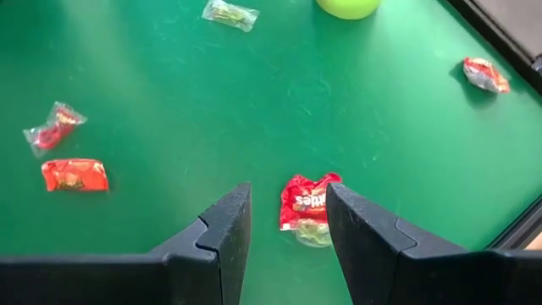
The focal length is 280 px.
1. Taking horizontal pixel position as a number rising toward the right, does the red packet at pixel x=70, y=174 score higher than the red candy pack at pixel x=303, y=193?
No
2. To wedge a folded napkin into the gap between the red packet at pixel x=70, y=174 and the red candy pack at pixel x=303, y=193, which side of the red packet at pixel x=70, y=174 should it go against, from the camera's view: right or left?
Right
